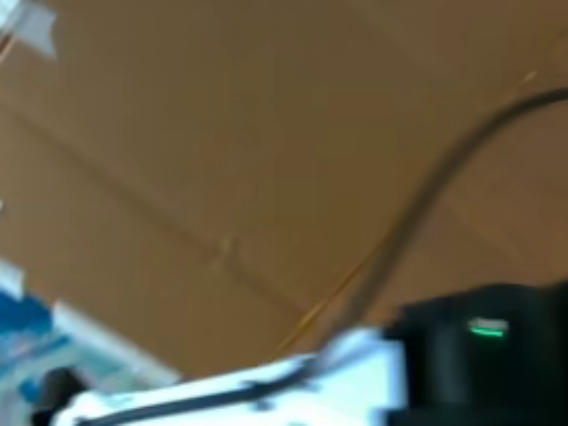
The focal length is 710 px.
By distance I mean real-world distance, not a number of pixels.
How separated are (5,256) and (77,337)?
168mm

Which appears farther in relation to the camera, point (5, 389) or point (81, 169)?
point (5, 389)

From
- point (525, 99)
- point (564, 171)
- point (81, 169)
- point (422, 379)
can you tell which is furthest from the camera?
point (525, 99)

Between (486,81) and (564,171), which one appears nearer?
(564,171)

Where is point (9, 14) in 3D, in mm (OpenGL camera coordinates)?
(-348, 252, -878)

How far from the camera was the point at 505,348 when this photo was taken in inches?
11.02

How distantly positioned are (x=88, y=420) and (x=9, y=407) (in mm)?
819

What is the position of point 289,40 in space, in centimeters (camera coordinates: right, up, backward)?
(0.3, 22.5, -96.1)

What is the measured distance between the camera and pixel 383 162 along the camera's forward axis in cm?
104.8

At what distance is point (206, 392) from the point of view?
322 mm

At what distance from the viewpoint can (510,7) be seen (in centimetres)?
101.1

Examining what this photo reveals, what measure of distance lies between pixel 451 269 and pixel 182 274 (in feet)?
1.232

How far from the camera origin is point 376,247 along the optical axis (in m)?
1.086

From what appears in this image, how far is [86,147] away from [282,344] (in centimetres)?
43.0

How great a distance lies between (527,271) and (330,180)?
31.8 centimetres

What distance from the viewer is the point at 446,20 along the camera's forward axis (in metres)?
0.999

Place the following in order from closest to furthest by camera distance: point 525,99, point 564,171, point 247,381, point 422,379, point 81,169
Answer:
point 422,379 < point 247,381 < point 564,171 < point 81,169 < point 525,99

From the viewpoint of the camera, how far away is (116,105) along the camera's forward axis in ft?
3.080

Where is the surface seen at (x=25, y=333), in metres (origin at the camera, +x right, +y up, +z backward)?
(-0.390, -0.181, -1.018)

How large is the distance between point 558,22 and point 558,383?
86.8 centimetres

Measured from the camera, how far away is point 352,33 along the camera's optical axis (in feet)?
3.204

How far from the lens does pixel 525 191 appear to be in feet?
2.970
